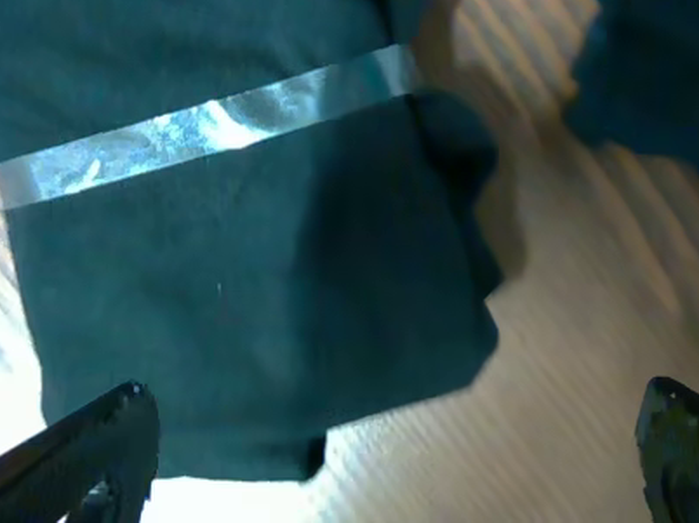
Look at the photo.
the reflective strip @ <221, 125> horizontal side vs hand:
left
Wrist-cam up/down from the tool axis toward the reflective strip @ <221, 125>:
up
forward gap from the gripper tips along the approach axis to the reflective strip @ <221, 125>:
65 millimetres
